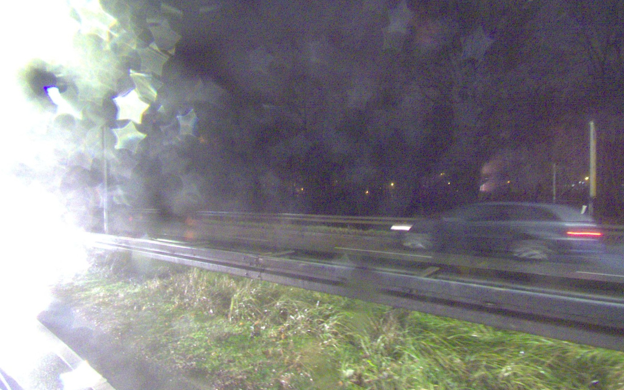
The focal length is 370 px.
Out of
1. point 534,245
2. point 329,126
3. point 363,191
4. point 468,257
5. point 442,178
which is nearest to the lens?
point 534,245

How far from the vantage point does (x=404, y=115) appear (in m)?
28.1

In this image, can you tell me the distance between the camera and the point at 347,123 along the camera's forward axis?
35.0 meters

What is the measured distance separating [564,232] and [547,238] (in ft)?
1.18

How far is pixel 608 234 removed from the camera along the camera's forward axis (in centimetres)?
821

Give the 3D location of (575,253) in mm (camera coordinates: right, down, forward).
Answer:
(5900, 1283, 8568)

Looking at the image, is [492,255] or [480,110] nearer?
[492,255]

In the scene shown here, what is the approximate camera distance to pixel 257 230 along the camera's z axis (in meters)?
19.0

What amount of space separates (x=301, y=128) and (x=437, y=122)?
80.4ft

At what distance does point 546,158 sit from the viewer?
1488 cm

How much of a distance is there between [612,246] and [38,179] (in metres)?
83.2

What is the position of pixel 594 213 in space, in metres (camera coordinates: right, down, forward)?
(6.24, 0.39, 8.48)

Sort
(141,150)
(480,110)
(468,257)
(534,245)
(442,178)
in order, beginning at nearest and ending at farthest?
(534,245) → (468,257) → (480,110) → (442,178) → (141,150)

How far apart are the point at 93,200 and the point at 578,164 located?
5357cm

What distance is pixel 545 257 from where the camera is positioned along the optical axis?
356 inches

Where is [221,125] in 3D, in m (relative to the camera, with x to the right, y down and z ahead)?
(-12.62, -9.40, 51.45)

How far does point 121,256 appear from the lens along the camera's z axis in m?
7.72

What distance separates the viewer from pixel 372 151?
111 feet

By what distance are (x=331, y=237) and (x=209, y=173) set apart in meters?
20.5

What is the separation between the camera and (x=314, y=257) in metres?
9.28

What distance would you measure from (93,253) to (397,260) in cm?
707

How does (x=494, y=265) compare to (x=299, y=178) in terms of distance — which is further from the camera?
(x=299, y=178)

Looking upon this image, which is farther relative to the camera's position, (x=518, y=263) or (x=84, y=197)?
(x=84, y=197)
